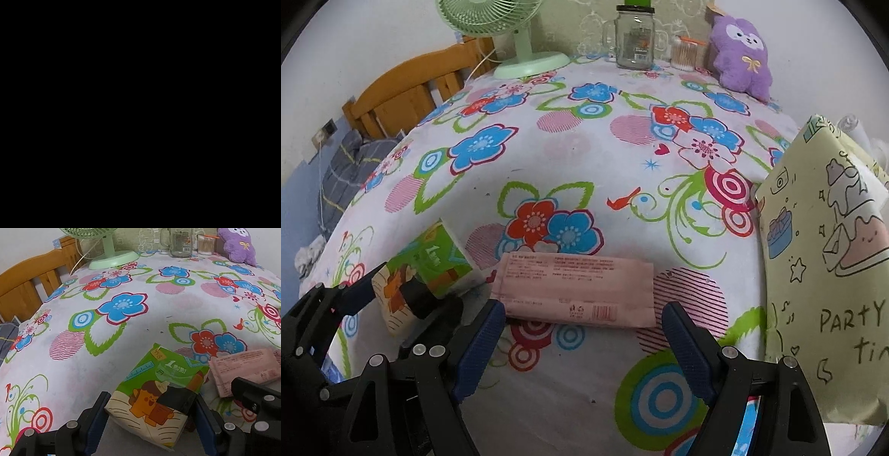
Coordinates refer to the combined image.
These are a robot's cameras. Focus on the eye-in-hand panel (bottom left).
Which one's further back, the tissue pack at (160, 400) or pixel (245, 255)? pixel (245, 255)
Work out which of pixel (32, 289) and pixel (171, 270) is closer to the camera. pixel (171, 270)
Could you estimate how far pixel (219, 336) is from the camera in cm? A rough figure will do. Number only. 17
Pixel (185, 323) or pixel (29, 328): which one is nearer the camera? pixel (185, 323)
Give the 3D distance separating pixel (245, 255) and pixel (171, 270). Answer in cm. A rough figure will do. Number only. 32
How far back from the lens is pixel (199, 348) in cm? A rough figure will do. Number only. 16
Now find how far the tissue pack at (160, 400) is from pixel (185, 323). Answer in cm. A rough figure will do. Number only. 12
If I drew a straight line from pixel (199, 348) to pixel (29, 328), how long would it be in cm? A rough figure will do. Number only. 30
